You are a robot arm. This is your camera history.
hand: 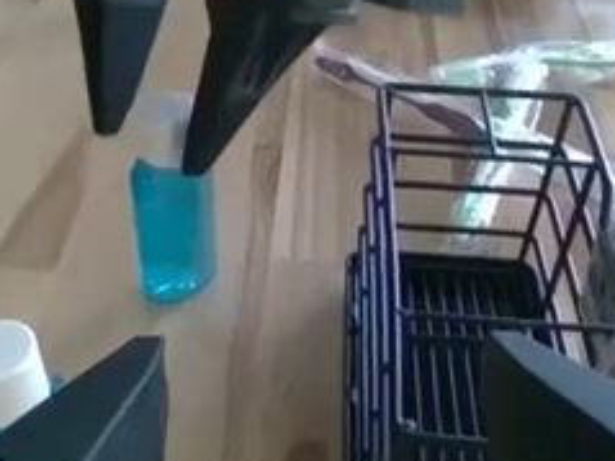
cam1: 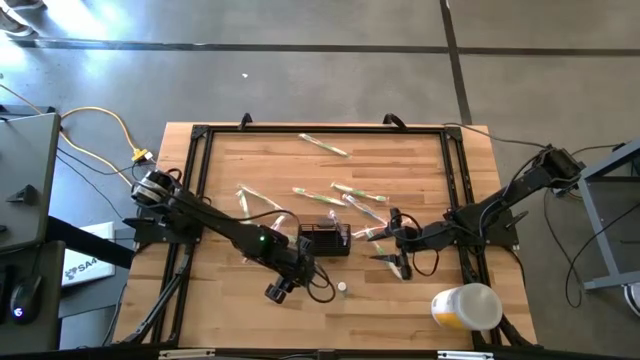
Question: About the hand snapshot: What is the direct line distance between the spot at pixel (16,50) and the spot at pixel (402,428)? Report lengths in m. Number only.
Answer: 0.391

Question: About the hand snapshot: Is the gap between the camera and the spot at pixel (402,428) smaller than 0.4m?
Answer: Yes.

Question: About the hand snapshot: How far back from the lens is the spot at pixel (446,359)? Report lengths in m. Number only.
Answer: 0.330

